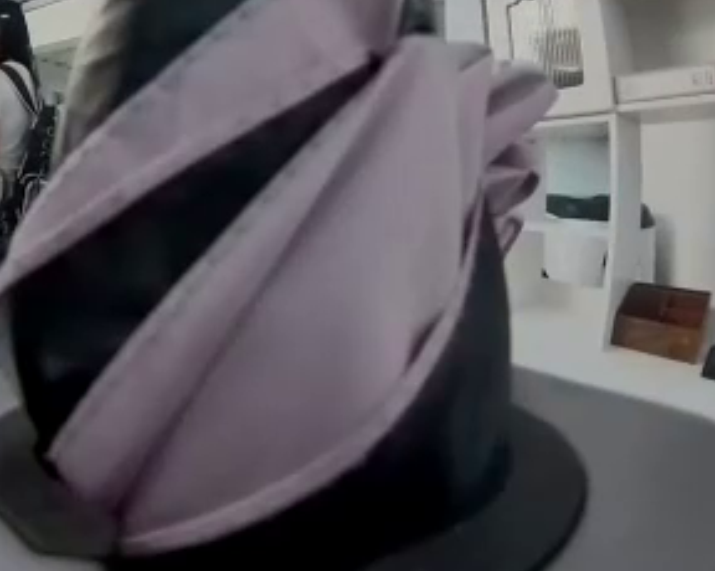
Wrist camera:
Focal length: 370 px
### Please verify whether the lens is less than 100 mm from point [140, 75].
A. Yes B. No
A

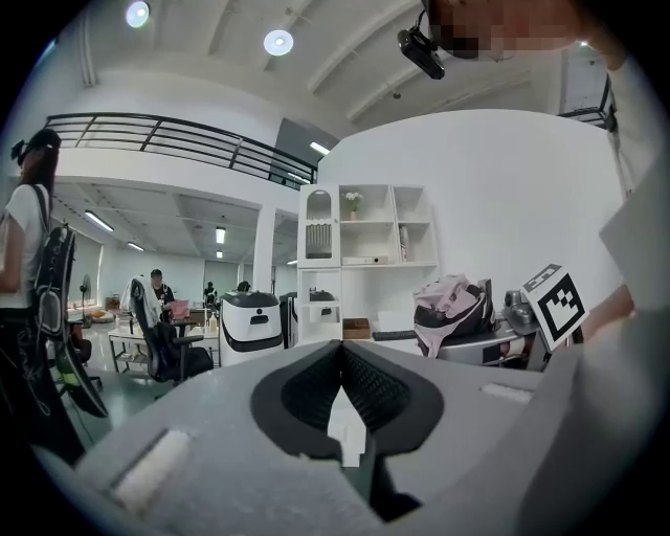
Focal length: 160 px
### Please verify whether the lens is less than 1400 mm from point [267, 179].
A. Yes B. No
B

